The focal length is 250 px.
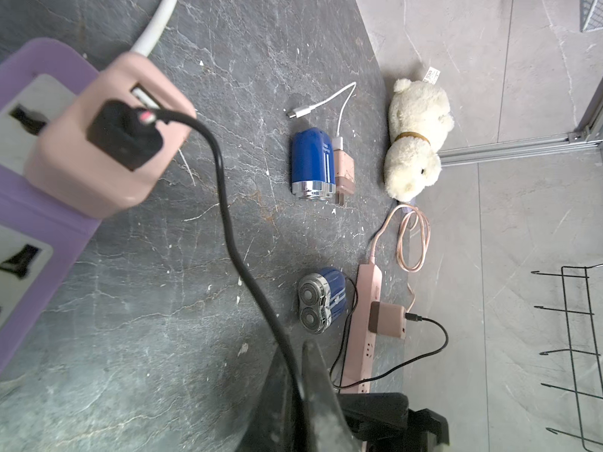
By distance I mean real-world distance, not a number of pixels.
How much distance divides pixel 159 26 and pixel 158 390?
200 millimetres

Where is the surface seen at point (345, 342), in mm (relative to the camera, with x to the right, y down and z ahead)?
(62, 156, 370)

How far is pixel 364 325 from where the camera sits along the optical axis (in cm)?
36.8

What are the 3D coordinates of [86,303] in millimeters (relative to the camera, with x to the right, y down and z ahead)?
(-104, 35, 121)

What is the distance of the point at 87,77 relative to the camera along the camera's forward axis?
3.79 inches

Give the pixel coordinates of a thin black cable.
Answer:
[225, 219]

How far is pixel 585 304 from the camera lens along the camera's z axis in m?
0.584

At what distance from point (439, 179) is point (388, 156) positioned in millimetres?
400

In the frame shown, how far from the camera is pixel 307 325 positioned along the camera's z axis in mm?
259

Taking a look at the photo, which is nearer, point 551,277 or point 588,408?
point 588,408

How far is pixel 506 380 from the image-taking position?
615 millimetres

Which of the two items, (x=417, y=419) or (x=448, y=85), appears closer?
(x=417, y=419)

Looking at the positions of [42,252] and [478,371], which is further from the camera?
[478,371]

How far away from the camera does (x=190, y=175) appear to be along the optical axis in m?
0.165

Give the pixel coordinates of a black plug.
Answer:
(123, 134)

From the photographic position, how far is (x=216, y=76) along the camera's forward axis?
0.182 metres

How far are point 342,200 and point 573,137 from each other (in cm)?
75.7

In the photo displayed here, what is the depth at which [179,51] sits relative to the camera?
0.519 ft

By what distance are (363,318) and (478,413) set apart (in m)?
0.508

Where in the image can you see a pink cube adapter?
(104, 157)
